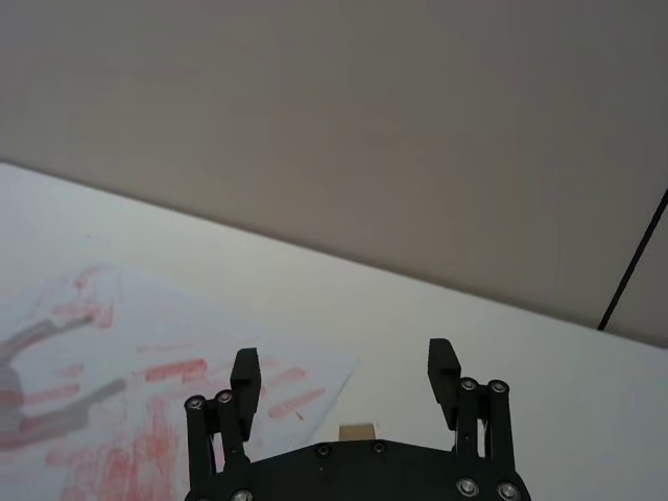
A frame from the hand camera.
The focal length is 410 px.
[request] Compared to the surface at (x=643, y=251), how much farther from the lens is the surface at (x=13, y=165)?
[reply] 23.9 cm
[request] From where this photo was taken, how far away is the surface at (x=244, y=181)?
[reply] 45.0 cm
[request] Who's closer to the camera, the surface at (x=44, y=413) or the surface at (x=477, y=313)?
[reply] the surface at (x=44, y=413)
